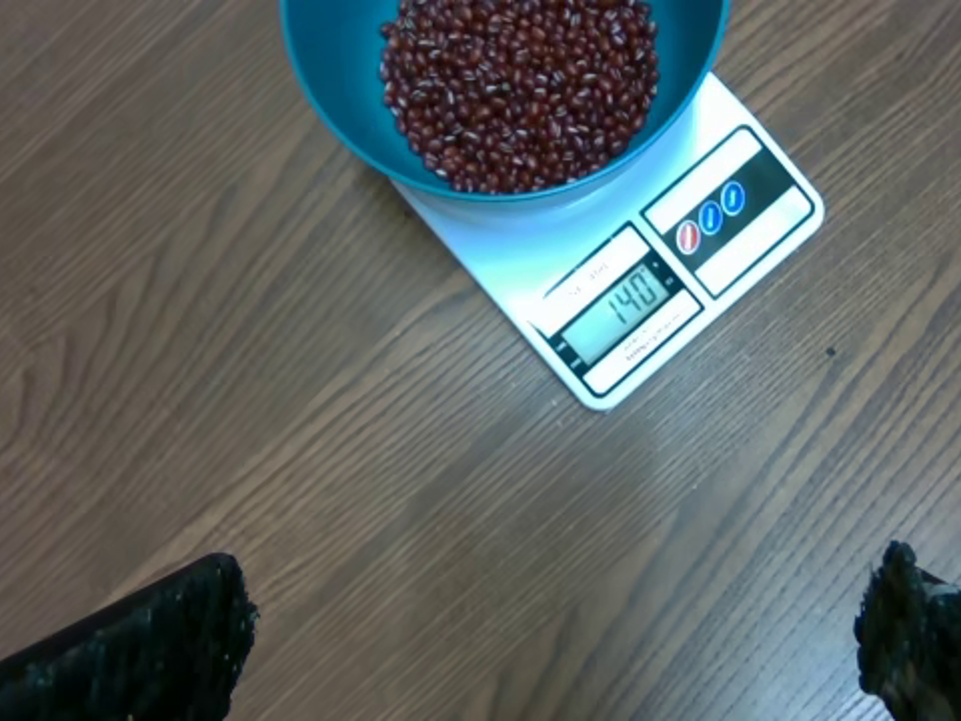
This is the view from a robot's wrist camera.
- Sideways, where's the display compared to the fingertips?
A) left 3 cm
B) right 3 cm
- B
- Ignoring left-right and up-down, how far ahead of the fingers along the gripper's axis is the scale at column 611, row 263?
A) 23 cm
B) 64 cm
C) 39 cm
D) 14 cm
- A
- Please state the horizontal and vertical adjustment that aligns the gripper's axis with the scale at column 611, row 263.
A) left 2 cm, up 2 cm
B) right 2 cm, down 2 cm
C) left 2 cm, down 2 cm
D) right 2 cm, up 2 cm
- B
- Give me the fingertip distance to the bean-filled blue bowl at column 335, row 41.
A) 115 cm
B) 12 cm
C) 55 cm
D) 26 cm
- D
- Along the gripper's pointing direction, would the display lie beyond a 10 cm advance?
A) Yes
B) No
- A
